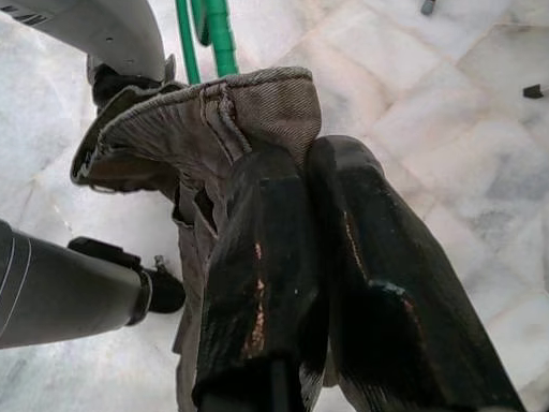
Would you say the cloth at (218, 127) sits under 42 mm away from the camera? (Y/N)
N
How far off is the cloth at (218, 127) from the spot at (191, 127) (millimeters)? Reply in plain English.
From the spot at (191, 127) to the cloth at (218, 127) it is 9 mm.
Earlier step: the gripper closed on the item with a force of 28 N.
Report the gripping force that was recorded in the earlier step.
The recorded gripping force was 28 N.
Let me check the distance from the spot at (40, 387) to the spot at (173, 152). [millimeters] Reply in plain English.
A straight line from the spot at (40, 387) to the spot at (173, 152) would be 770 mm long.
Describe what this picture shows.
Two dark gripper fingers hold a piece of grey-brown fabric that looks like a garment above a pale marble-like tiled surface, with grey robot-like parts at the left and a green object at the top.
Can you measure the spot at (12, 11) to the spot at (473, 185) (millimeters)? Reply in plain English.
The distance separating the spot at (12, 11) and the spot at (473, 185) is roughly 845 mm.
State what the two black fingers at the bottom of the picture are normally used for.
They are normally used for gripping and holding objects.
